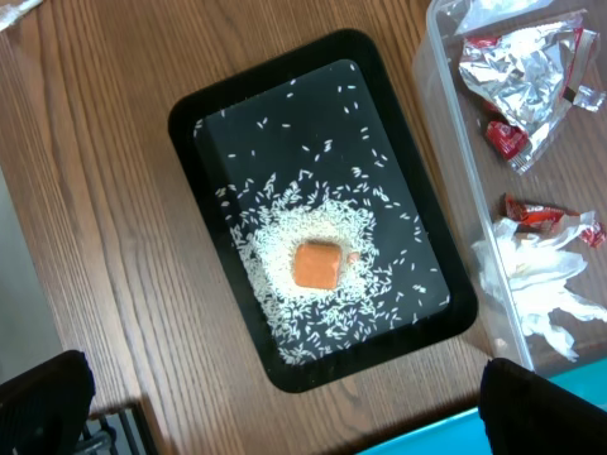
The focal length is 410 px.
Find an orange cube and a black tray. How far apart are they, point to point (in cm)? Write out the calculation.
Orange cube: at (318, 258), depth ≈ 35.5 cm
Black tray: at (349, 46), depth ≈ 36.6 cm
Gap across the image ≈ 19.1 cm
Depth gap = 36.6 − 35.5 = 1.1 cm
Distance = √(gap across the image² + depth gap²) = √(19.1² + 1.1²) = 19.1 cm
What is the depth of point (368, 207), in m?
0.375
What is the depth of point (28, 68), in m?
0.397
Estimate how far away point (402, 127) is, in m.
0.363
